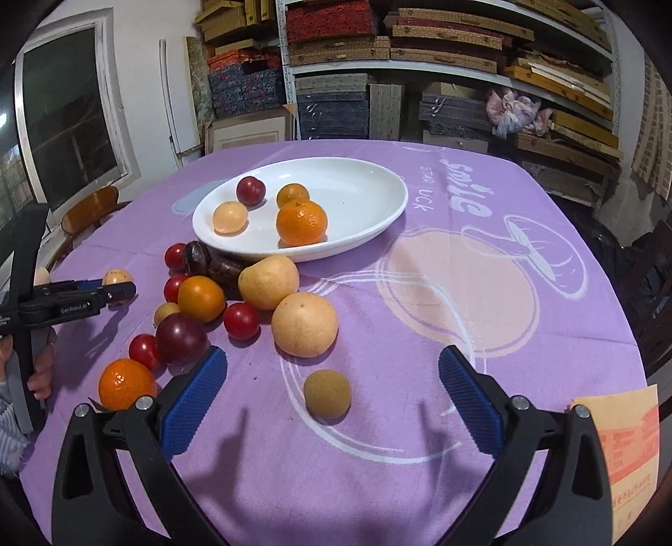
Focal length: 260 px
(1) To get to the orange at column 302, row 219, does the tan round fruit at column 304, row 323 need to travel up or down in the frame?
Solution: Up
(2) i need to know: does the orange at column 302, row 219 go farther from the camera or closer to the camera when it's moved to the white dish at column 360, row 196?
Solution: Farther
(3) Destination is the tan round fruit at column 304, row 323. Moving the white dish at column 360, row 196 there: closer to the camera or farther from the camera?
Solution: Closer
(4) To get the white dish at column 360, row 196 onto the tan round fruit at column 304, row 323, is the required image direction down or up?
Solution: Down
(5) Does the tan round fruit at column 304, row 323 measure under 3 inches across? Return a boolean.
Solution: True
